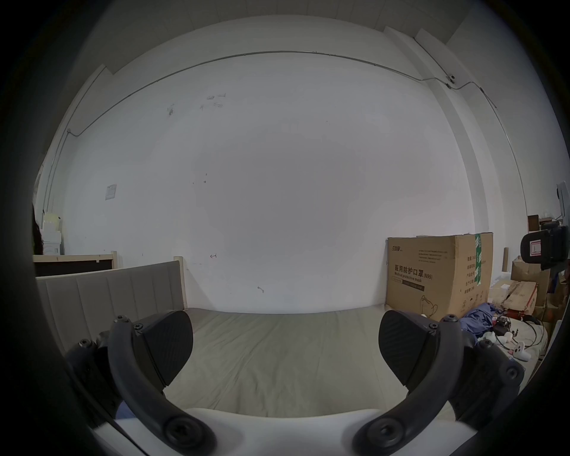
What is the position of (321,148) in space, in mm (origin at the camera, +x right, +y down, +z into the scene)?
(271, -595, 1149)

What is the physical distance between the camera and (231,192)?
44.28 inches

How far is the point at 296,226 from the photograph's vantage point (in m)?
1.11

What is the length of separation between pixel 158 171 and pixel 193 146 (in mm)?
390

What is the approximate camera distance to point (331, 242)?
3.599ft

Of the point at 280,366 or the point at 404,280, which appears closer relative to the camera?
the point at 280,366

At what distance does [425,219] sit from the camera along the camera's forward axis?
43.53 inches

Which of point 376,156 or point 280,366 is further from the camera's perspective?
point 376,156

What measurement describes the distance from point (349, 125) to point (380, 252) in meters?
1.04

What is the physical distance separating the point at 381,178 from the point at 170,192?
1662 mm

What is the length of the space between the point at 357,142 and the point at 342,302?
1217 mm

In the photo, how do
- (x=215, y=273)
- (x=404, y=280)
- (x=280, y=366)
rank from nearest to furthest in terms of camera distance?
(x=280, y=366) < (x=404, y=280) < (x=215, y=273)

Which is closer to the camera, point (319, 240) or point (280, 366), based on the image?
point (280, 366)

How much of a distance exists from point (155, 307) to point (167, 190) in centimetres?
90.1

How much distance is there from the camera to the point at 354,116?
3.855ft

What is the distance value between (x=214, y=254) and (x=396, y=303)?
1.30 metres

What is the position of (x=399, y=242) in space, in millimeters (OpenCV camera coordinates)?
(753, 91, 946)

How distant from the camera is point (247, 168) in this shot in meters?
1.14

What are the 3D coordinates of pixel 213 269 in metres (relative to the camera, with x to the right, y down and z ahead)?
(-0.501, 0.282, 1.084)

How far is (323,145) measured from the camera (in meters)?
1.15

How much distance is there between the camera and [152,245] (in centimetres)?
109.3

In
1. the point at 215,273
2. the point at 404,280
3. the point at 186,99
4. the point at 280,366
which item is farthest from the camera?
the point at 186,99

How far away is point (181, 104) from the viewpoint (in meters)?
1.20
